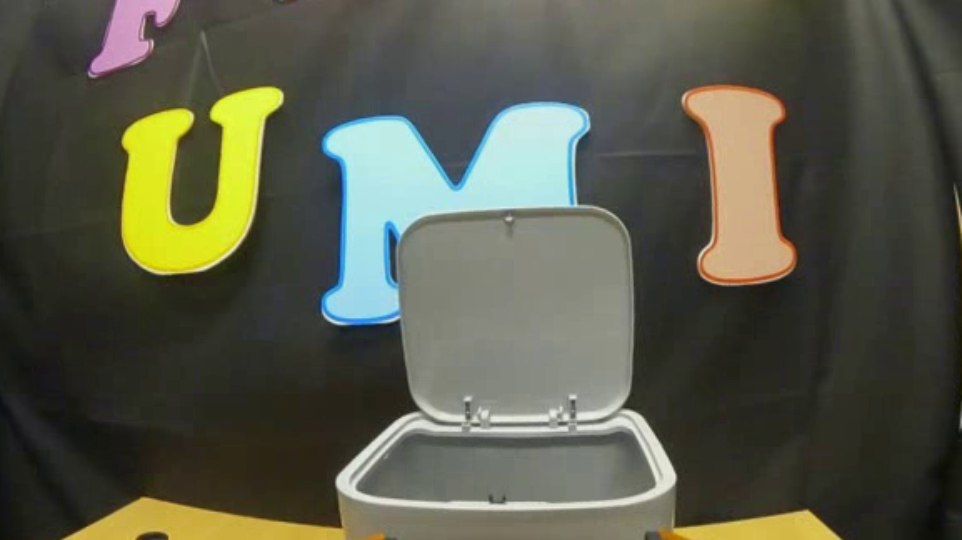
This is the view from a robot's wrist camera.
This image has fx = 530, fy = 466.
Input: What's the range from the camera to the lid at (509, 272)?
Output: Somewhere near 41.4 cm.
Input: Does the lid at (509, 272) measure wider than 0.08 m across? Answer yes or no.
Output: yes
